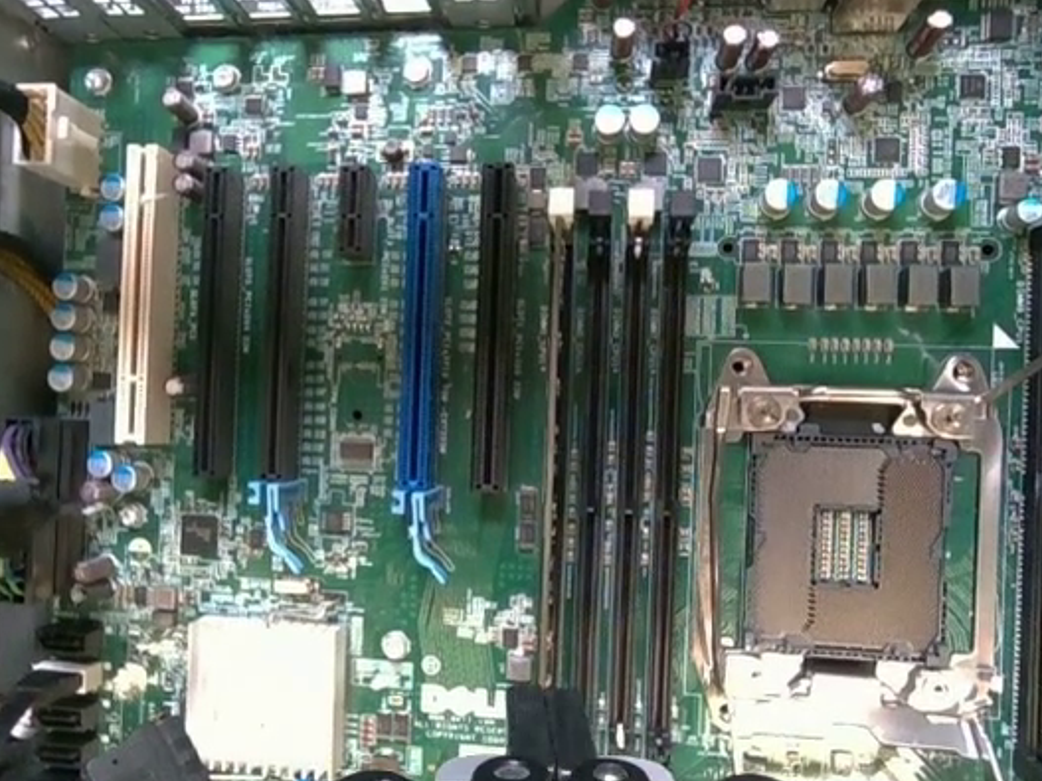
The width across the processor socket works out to 78 mm.
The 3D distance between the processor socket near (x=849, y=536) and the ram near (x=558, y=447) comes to 81 mm.
